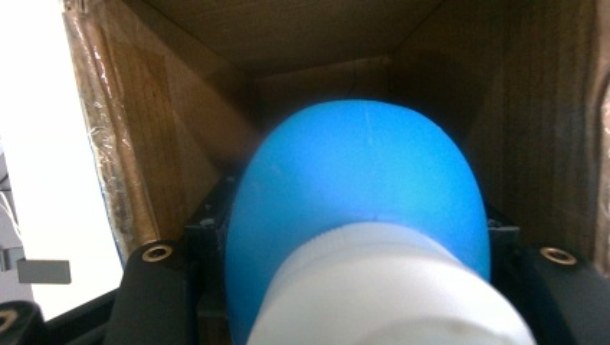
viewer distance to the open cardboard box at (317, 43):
144 mm.
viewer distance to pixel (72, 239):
254 mm.
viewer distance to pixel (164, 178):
78 mm.
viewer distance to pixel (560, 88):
66 mm.
